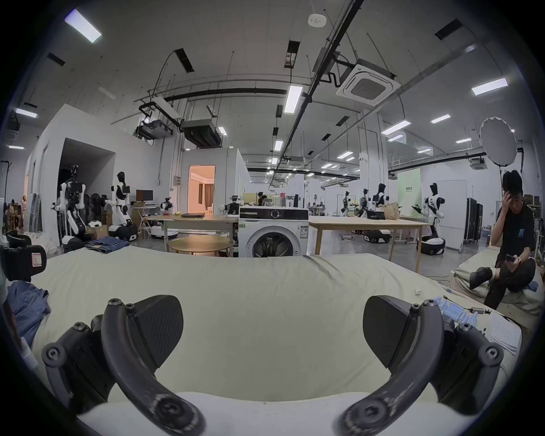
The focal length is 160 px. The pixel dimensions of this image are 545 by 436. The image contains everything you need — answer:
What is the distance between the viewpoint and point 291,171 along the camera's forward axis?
304.83 inches

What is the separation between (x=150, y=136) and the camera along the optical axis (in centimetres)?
432.3

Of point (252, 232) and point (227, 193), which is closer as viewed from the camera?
point (252, 232)

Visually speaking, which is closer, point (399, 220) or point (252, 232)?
point (252, 232)

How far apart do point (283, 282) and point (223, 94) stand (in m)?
6.85

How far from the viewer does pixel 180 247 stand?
4.731 ft

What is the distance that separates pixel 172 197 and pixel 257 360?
636.4 centimetres

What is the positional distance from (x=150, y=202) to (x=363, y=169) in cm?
828.3

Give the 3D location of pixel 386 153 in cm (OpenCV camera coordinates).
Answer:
(485.8, -272.7, 538.8)

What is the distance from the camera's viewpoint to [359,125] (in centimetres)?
564.6

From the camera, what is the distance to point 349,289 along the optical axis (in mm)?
514

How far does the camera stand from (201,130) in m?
4.49

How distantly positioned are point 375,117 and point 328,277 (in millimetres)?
7913

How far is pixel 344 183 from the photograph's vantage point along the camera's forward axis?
24.534 feet

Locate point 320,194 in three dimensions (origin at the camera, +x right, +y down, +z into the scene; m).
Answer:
(2.341, -1.139, 7.603)

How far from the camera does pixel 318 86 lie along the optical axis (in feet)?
14.02

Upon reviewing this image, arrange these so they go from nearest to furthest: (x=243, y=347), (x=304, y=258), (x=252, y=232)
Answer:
(x=243, y=347), (x=304, y=258), (x=252, y=232)

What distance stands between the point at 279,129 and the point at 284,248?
8344 mm

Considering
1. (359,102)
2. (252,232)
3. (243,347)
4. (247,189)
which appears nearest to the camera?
(243,347)

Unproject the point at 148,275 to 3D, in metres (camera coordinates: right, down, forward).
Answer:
(-0.518, 0.238, 0.516)

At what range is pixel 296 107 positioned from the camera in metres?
3.53

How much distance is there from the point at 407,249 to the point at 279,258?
3.64 m

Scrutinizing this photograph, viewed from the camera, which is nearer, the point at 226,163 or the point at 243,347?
the point at 243,347
